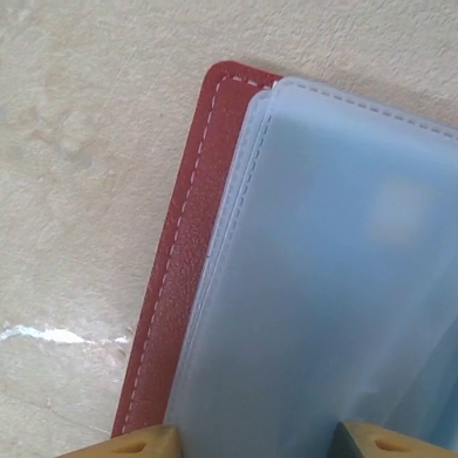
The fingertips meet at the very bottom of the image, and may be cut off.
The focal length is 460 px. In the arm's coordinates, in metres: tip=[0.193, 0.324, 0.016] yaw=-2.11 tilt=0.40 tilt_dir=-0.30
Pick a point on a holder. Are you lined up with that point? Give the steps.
Holder: at (179, 257)
Going straight down, the gripper lands at: (261, 444)
Gap right in the image: about -0.016 m
Gap up in the image: about 0.038 m
Image right, in the arm's axes = (cos(yaw), sin(yaw)) = (cos(-2.11), sin(-2.11)) = (-0.513, -0.858)
Image up, in the arm's axes = (-sin(yaw), cos(yaw)) = (0.858, -0.513)
Move = gap right * image right + gap up * image up = -0.016 * (-0.513, -0.858) + 0.038 * (0.858, -0.513) = (0.041, -0.006) m
Target = tip + move = (0.193, 0.324) + (0.041, -0.006) = (0.234, 0.318) m
Distance to move = sqrt(0.041^2 + (-0.006)^2) = 0.041 m
Lined up (within 0.02 m)? 0.041 >= 0.02, so no
